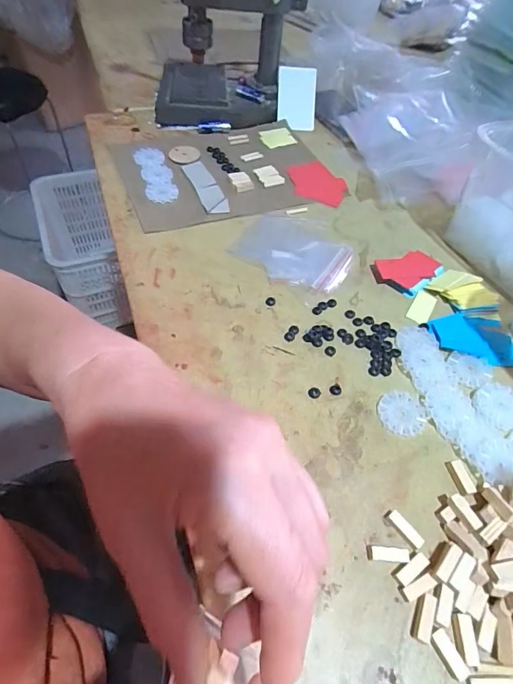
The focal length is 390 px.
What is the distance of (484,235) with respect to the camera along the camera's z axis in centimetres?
45.3

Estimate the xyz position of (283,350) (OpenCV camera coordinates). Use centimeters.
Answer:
(2.5, 0.8, 36.5)

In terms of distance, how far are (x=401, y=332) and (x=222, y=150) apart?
14.84 inches

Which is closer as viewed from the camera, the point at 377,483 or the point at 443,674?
the point at 443,674

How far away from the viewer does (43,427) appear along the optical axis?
1009 millimetres

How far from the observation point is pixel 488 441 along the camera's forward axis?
1.024 ft

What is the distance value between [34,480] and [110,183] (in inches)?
14.53

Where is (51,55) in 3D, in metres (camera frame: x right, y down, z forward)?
(-0.820, -1.145, 1.557)

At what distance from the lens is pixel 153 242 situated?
1.442 feet

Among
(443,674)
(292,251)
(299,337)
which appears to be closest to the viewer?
(443,674)

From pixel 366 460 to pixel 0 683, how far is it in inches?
10.66

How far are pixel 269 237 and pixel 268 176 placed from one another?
0.444 ft

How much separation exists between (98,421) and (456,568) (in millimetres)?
244

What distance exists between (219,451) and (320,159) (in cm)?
57.8

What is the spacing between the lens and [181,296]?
39.0 centimetres

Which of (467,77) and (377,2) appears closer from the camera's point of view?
(467,77)

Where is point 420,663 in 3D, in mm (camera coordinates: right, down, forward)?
(98, 191, 232)

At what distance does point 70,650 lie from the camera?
0.960ft

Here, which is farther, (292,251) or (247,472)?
(292,251)

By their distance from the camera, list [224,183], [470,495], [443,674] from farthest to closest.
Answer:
[224,183] → [470,495] → [443,674]

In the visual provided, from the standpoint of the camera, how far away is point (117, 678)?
32.8 centimetres

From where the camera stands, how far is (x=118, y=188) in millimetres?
485

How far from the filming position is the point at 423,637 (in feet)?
0.765
